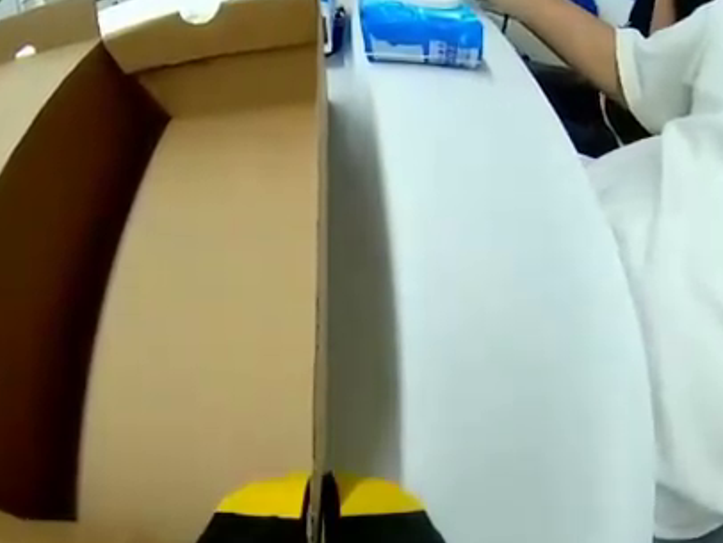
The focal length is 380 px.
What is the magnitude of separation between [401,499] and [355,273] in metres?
0.122

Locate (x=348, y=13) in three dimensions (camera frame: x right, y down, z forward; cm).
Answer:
(-0.4, -29.3, 35.0)

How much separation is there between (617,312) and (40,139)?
1.094 ft

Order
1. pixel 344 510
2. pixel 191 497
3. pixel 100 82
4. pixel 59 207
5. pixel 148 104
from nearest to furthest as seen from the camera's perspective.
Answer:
1. pixel 344 510
2. pixel 191 497
3. pixel 59 207
4. pixel 100 82
5. pixel 148 104

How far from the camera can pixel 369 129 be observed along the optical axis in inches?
9.56

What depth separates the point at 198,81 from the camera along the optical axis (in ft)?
0.720

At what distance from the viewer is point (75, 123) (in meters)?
0.160

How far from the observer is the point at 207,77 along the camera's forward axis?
0.717 ft

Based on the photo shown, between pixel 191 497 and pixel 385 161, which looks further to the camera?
pixel 385 161

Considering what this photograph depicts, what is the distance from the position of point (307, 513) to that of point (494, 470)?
10.7 cm

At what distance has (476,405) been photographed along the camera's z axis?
15.7 centimetres

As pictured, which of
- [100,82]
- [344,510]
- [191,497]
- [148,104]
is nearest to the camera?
[344,510]

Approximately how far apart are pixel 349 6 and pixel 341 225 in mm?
334

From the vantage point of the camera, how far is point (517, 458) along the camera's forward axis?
0.476 ft

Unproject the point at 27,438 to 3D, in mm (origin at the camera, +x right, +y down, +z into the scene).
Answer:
(-156, 76, 110)

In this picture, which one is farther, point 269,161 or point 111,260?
point 269,161

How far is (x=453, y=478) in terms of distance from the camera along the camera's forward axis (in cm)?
14.1

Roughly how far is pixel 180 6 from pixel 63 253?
18.81 inches

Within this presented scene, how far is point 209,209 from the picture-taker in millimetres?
203

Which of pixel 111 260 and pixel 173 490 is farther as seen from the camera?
pixel 111 260

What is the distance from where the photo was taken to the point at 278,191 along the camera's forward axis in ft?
0.680

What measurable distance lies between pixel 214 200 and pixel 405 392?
15.1 centimetres

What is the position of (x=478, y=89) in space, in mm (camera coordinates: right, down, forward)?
(100, -152, 276)
